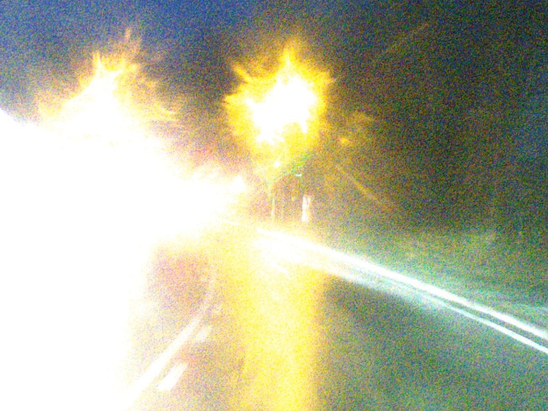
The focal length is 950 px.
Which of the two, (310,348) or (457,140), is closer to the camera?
(310,348)

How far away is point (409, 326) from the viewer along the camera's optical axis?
12614 millimetres

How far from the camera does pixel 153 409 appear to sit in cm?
734

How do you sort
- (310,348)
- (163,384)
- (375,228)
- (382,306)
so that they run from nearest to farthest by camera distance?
(163,384) → (310,348) → (382,306) → (375,228)

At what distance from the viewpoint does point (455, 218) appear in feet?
99.8

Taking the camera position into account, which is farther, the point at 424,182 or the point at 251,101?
the point at 251,101

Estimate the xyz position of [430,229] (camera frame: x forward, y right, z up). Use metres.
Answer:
(25.77, 4.27, -0.63)

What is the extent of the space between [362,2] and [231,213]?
49261 millimetres

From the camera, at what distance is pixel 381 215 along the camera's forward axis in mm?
29237

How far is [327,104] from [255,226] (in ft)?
101

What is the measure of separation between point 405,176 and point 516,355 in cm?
2015

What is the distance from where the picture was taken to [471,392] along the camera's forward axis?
319 inches

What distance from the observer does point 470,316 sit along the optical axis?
1377 centimetres

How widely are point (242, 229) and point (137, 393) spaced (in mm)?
63460

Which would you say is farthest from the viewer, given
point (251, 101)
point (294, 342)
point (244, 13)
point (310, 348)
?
point (251, 101)

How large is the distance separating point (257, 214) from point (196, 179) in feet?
16.8

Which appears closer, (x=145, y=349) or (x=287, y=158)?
(x=145, y=349)

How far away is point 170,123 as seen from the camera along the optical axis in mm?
56776

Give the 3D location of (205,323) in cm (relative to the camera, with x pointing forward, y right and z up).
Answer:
(1342, -95, -156)

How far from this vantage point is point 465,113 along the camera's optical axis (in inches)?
1043

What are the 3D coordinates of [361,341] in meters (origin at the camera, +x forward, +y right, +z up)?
(11.27, 1.03, -1.54)

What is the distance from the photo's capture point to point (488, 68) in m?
27.5

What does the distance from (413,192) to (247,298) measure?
1312cm
